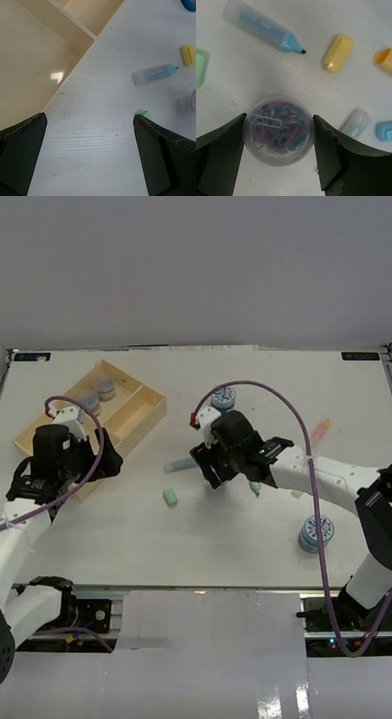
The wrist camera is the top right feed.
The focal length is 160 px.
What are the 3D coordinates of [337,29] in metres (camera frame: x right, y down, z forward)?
(0.054, -0.084, 0.200)

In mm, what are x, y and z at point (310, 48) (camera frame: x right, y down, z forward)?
(20, -61, 200)

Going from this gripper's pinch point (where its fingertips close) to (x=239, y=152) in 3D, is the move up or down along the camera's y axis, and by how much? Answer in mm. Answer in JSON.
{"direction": "down", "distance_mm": 24}

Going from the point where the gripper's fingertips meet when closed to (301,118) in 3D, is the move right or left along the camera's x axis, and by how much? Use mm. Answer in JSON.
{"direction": "right", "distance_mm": 20}

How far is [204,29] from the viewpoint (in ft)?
0.606

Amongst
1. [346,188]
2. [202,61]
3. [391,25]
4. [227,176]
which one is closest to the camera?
[346,188]

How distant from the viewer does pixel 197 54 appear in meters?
0.174

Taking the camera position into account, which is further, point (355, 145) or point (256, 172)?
point (256, 172)

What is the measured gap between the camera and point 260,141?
0.130 meters

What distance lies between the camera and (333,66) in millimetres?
191

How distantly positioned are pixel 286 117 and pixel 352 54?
131mm

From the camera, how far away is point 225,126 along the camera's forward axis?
0.353 ft

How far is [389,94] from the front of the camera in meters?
0.220

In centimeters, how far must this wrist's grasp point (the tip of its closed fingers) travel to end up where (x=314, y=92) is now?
7.7

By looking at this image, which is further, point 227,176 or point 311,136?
point 311,136

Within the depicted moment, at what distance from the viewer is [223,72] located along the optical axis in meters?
0.194

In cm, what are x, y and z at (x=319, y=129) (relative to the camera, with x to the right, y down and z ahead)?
(1.9, 2.3, 12.0)

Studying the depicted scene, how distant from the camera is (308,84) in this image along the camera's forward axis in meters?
0.207

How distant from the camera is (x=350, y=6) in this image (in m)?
0.197

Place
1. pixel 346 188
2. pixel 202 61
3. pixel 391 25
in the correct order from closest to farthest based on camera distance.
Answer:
pixel 346 188
pixel 202 61
pixel 391 25

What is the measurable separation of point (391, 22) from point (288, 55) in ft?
0.445

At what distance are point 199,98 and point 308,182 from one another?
0.616ft

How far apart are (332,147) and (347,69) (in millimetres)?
146

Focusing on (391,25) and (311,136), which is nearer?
(311,136)

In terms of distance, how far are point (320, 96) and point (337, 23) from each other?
92mm

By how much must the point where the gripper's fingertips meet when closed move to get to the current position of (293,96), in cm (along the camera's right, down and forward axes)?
(1.2, -2.1, 5.9)

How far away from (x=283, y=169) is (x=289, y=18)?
0.650 feet
